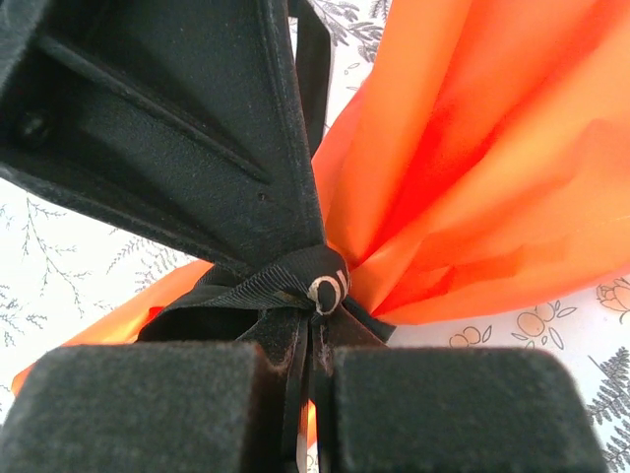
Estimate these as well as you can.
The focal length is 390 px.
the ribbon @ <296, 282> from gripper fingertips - 57 millimetres
